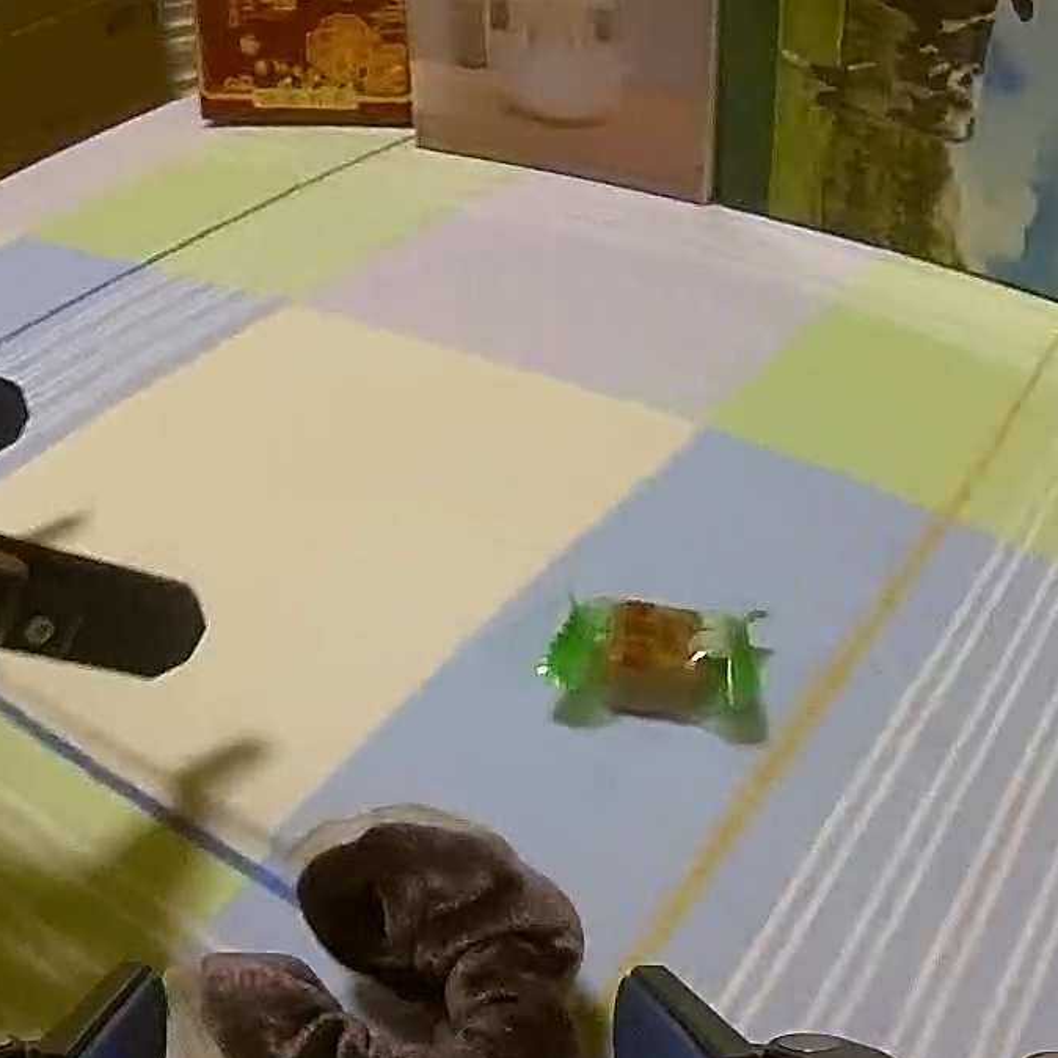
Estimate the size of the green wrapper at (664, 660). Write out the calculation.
Actual span ≈ 4.3 cm
Endpoints: (546, 651), (760, 668)
Span in pixels = √((760 − 546)² + (668 − 651)²) = 215 px
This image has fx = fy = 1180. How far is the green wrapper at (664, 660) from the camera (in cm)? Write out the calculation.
Distance from the camera = focal length × actual span / span in pixels = 1180 × 4.3 / 215 = 23.6 cm
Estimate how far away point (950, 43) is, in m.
0.32
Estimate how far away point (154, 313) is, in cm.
37.6
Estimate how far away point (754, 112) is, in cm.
37.7
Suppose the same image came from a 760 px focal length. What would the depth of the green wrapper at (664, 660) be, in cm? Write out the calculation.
Distance from the camera = focal length × actual span / span in pixels = 760 × 4.3 / 215 = 15.2 cm
